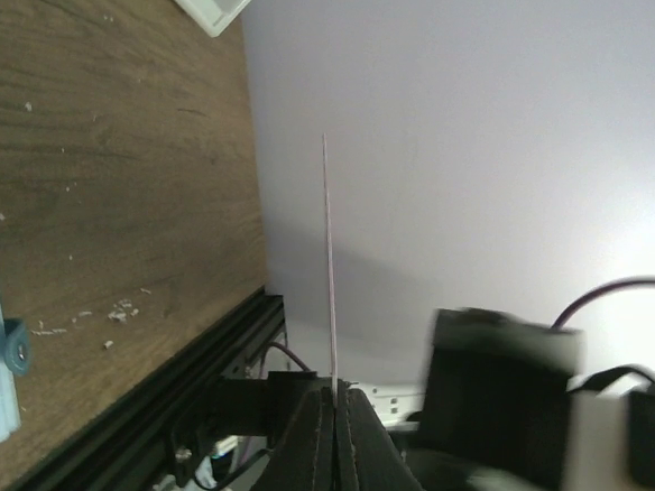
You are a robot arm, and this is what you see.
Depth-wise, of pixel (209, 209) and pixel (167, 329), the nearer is pixel (167, 329).
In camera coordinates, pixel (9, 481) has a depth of 25.8 cm.
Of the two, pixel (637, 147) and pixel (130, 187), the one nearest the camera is pixel (130, 187).
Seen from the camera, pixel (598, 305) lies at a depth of 71.8 cm.
